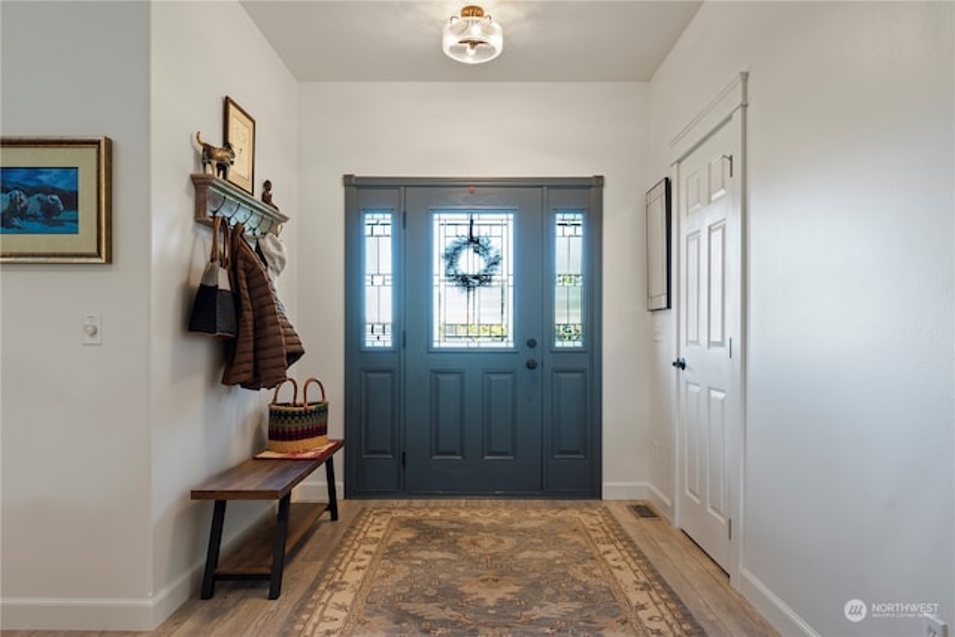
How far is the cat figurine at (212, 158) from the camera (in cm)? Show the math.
Opposite edges: (195, 139), (235, 155)
Actual span ≈ 20.1 cm
Apparent span = √((235 - 195)² + (155 - 139)²) = 43 px
Focal length ≈ 560 px
Distance = focal length × actual span / apparent span = 560 × 20.1 / 43 = 261.8 cm
